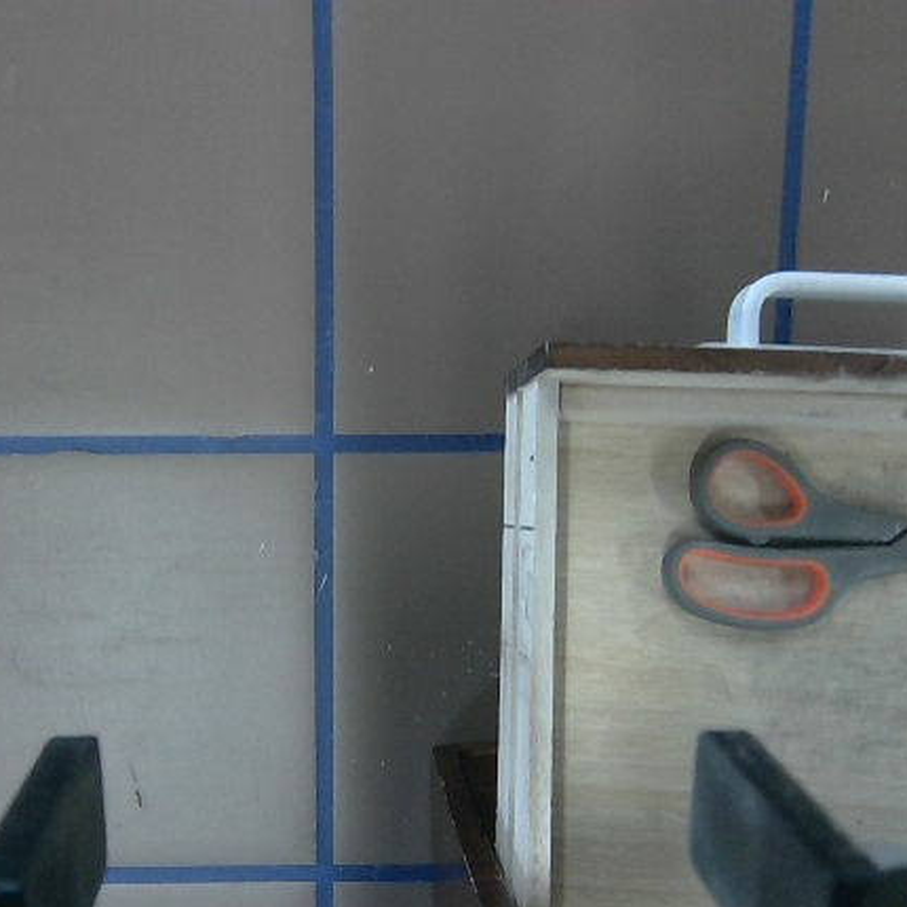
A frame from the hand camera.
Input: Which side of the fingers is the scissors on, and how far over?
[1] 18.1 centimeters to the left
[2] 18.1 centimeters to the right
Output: [2] 18.1 centimeters to the right
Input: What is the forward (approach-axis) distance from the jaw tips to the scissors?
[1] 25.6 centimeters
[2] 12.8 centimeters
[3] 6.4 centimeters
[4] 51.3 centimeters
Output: [1] 25.6 centimeters
